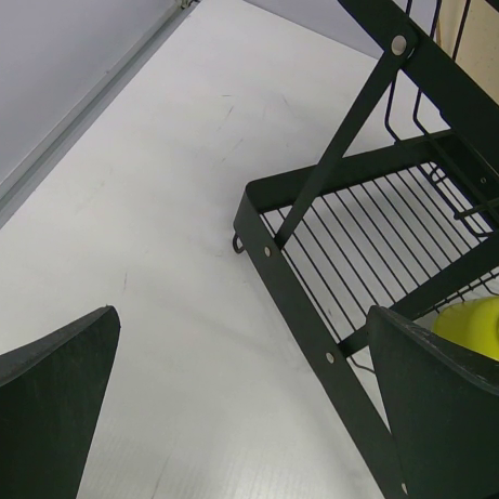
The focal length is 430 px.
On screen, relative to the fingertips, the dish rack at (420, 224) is higher.
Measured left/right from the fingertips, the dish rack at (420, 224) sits 0.192 m to the right.
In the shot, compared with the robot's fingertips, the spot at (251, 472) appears lower.
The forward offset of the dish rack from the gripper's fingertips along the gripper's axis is 0.247 m.
